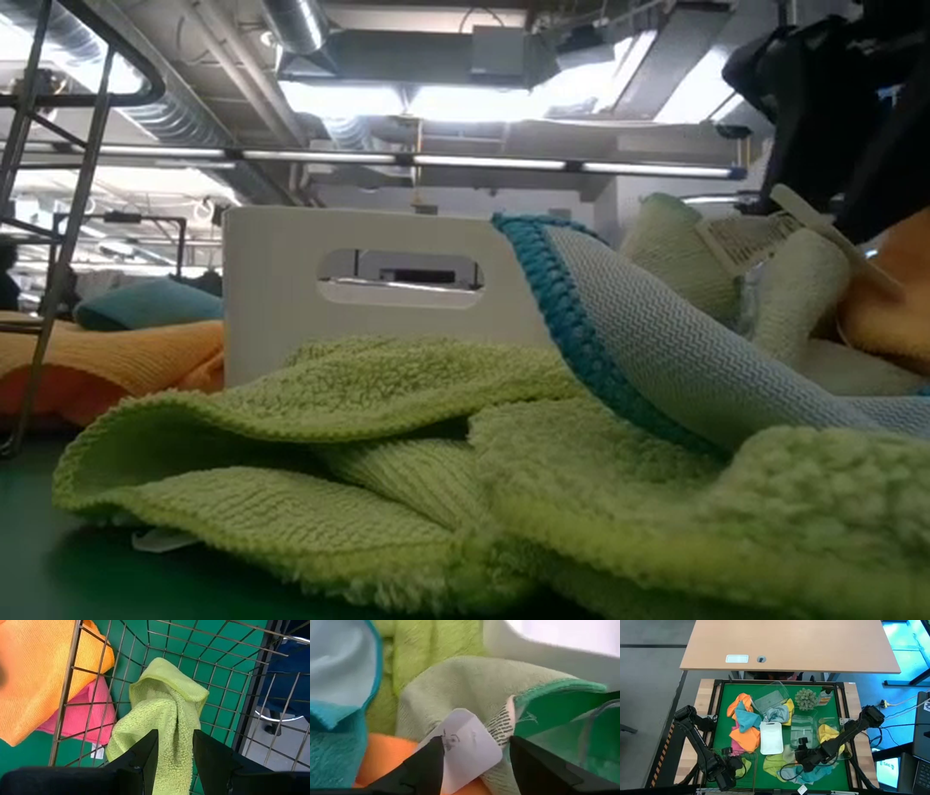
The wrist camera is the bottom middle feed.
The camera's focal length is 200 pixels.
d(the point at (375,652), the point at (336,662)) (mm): 30
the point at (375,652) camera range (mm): 167
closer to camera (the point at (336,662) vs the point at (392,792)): point at (392,792)
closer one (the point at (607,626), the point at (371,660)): point at (371,660)
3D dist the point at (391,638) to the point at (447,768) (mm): 126
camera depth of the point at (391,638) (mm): 176
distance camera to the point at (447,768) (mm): 114
